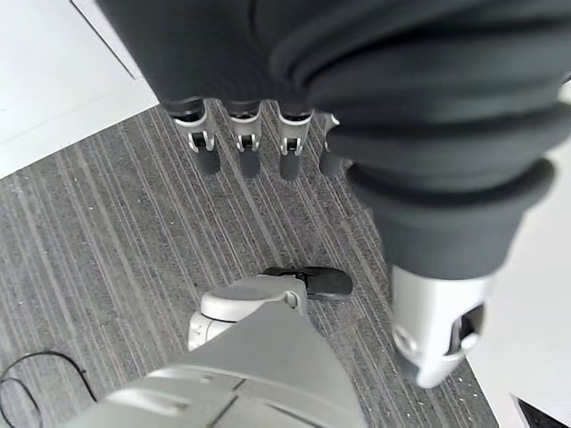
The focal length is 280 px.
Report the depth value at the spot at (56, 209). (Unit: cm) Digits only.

66.0

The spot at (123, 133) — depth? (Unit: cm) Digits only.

67.4

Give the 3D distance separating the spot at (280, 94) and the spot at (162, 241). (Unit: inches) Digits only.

25.4

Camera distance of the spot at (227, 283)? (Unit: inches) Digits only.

25.0

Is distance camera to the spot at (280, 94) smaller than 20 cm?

Yes

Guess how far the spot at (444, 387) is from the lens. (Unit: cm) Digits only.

60.0

